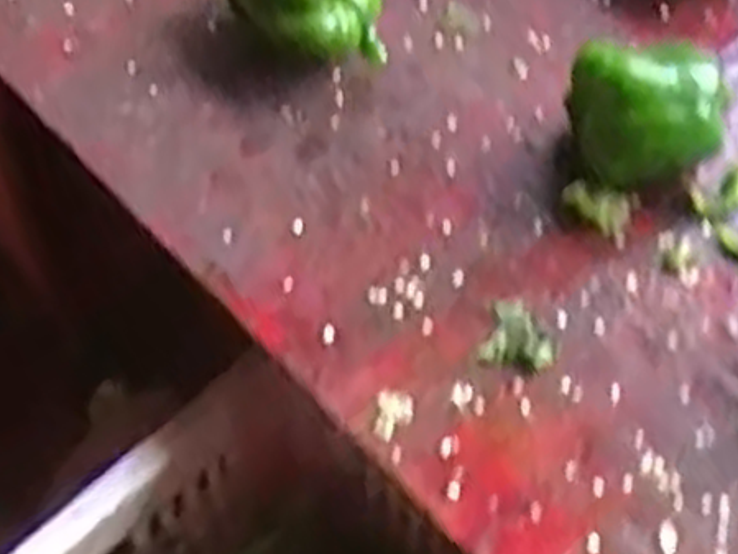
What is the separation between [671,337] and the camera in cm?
59.4

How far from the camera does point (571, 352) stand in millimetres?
586

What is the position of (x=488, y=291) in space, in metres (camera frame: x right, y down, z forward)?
(0.058, 0.007, 0.606)

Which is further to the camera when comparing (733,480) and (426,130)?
(426,130)

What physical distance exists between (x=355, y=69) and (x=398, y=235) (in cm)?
11.2

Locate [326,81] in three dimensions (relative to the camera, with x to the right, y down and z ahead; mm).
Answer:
(-23, -104, 679)

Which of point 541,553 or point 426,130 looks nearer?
point 541,553

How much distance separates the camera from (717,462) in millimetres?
549

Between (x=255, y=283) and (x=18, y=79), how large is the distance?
0.211 meters

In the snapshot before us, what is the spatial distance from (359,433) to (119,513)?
0.136 meters

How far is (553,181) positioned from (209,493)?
242 millimetres

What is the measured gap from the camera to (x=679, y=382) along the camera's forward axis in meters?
0.578

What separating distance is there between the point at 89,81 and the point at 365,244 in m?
0.191

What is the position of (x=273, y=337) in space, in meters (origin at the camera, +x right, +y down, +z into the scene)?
(-0.044, 0.029, 0.586)

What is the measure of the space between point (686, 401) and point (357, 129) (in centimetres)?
22.5

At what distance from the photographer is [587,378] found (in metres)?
0.577

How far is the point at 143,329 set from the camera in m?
1.035

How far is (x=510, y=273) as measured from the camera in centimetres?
61.3

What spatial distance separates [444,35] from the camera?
711 millimetres

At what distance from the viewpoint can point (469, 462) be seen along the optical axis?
1.800 ft
